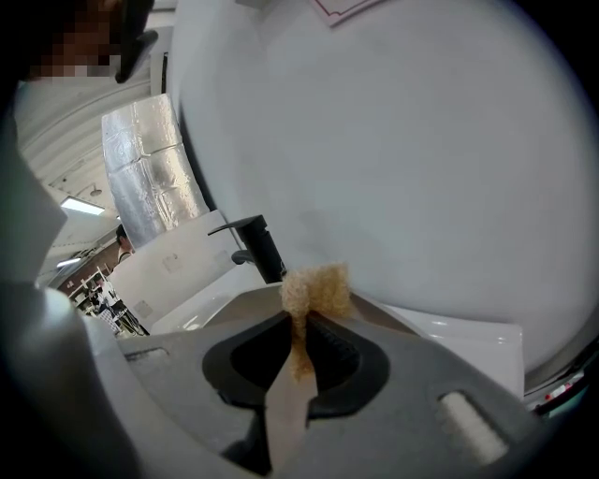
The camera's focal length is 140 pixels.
Out of the surface at (320,297) and the surface at (343,148), which one is the farther away?
Answer: the surface at (343,148)
closer one? the surface at (374,210) / the surface at (427,225)
Answer: the surface at (427,225)
How much distance separates the camera from the surface at (405,254) (inches)?
Answer: 5.9 inches
depth check: the surface at (235,302) beyond the surface at (333,274)?
Answer: yes
Let me check the distance from the surface at (333,274) to the surface at (405,254). Measure in inches.
Answer: 4.5 inches
